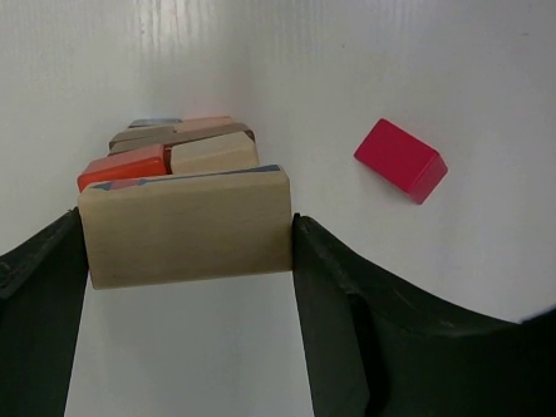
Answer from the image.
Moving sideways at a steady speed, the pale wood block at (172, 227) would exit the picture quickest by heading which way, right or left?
Left
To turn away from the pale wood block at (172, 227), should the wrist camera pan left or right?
Right
